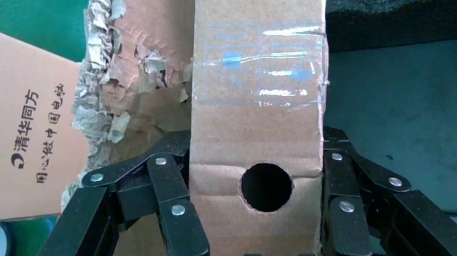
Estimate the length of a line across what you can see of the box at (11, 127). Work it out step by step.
Actual size ≈ 43.8 cm
Edge pixels: (11, 38), (11, 218)
Size in pixels = 218 − 38 = 180 px
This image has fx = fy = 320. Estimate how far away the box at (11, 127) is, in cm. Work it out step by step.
Depth = focal length × actual size ÷ size in pixels = 320 × 43.8 ÷ 180 = 77.9 cm
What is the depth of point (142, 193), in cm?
11.6
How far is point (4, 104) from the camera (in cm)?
74.1
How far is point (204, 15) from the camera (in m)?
0.126
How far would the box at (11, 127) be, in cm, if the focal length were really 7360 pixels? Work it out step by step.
Depth = focal length × actual size ÷ size in pixels = 7360 × 43.8 ÷ 180 = 1790.9 cm
